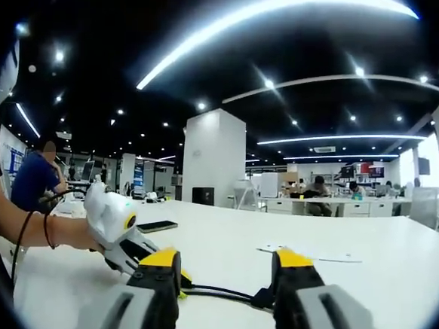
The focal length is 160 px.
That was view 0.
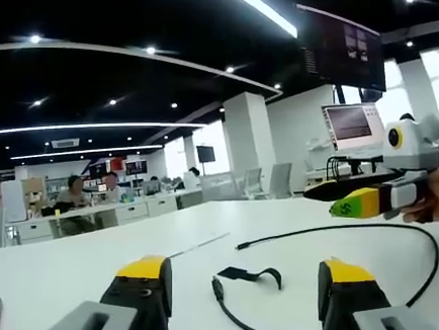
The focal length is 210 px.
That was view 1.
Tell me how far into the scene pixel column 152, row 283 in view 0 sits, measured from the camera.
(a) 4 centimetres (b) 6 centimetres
(b)
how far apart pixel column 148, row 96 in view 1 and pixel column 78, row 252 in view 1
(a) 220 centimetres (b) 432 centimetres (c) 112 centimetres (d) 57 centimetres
(b)
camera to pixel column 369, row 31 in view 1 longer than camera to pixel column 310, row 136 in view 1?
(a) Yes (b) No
(b)
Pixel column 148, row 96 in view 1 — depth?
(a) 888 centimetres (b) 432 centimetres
(b)
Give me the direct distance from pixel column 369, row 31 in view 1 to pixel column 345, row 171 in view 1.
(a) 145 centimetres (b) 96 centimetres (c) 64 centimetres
(a)
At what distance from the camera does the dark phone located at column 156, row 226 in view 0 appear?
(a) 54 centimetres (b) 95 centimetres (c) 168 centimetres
(a)
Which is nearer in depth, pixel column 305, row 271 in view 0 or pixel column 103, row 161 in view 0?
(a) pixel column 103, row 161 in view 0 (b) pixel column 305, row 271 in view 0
(b)
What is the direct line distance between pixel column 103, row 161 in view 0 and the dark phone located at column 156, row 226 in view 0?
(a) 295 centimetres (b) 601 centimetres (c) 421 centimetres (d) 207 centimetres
(b)
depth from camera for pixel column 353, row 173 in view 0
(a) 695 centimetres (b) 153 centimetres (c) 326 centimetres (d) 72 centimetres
(c)
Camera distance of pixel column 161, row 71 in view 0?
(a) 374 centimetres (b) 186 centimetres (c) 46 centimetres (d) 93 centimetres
(b)
